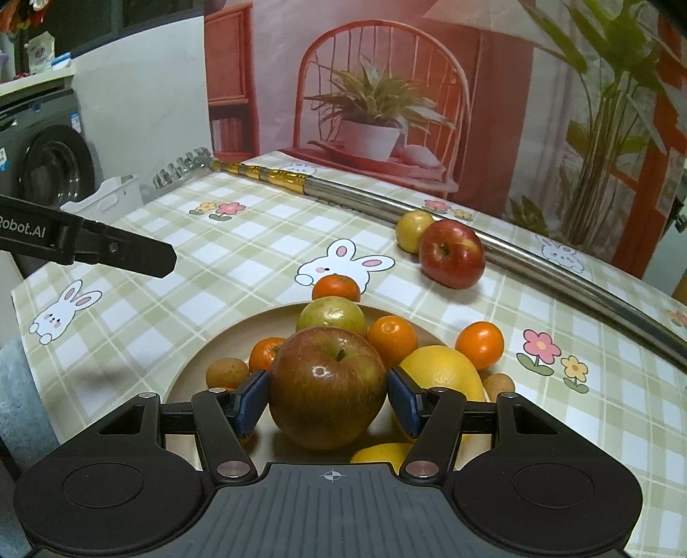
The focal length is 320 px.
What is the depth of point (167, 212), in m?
0.446
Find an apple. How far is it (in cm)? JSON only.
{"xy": [327, 376], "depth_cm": 11.9}
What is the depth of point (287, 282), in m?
0.322
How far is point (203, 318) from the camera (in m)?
0.282
